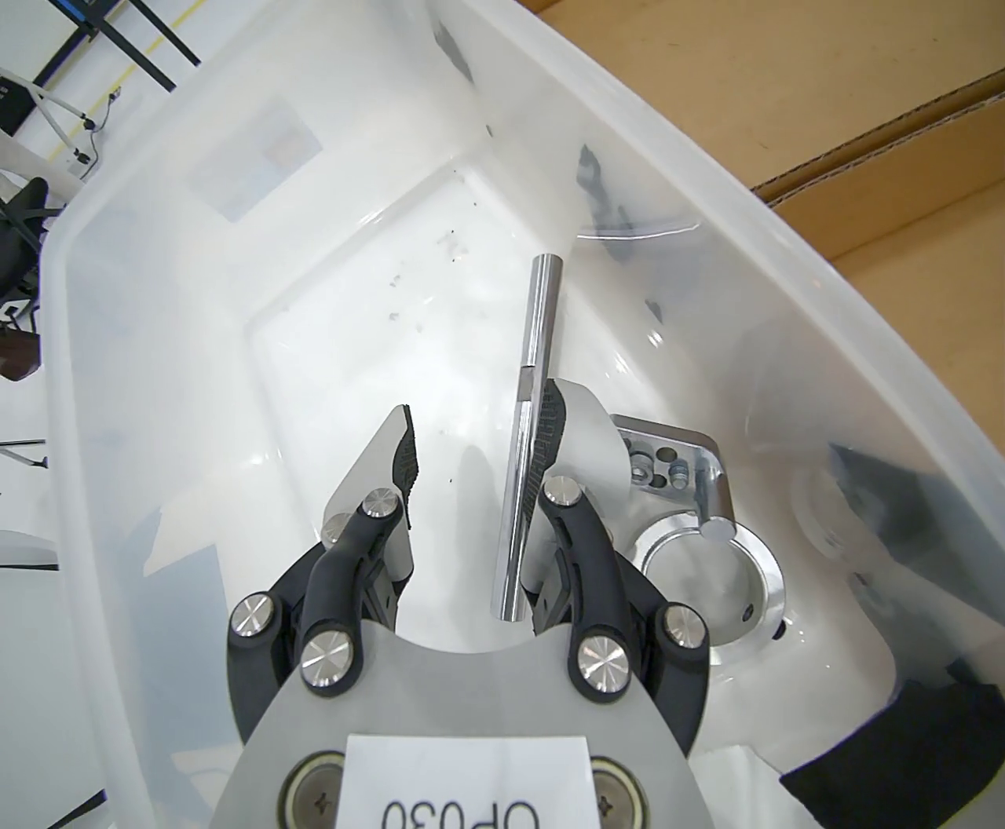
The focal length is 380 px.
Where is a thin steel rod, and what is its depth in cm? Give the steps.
Location: (537, 345)
Edge pixels: (506, 621), (547, 253)
Span in the image = sqrt((547 - 506)^2 + (621 - 253)^2) = 370 px
True span ≈ 15.3 cm
Depth = focal length * true span / span in the image = 380 * 15.3 / 370 = 15.7 cm
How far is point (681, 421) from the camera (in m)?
0.145
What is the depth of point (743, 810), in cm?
11.4
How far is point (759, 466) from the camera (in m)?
0.129
